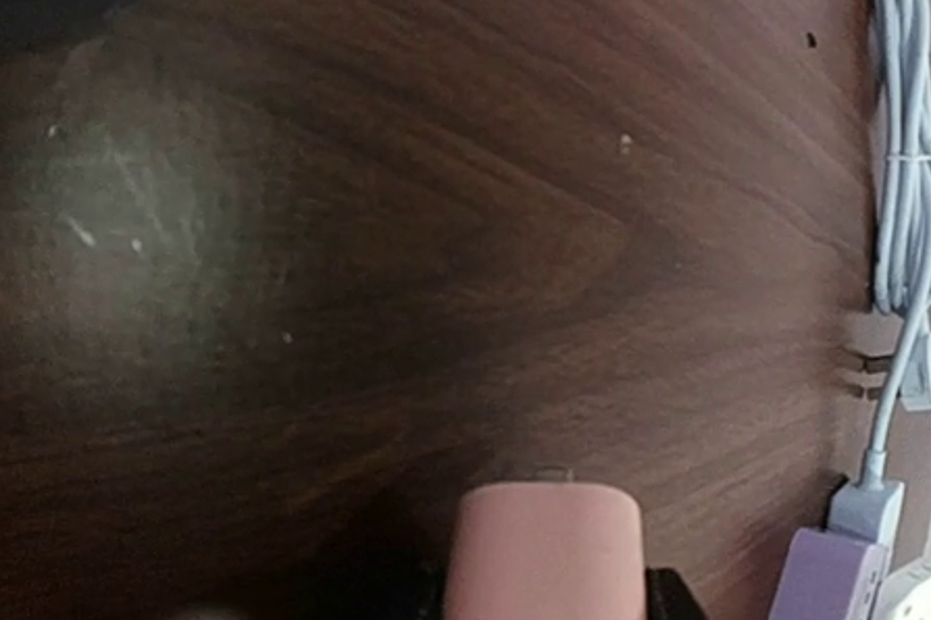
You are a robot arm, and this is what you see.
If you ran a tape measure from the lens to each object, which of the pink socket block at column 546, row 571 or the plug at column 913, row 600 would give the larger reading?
The plug
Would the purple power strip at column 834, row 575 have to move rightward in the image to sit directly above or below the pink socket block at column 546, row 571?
No
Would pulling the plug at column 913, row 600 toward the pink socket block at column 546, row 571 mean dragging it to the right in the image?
No
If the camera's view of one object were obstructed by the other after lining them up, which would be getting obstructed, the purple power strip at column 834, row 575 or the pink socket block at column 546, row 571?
The purple power strip
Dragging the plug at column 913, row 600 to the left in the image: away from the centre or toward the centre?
Toward the centre
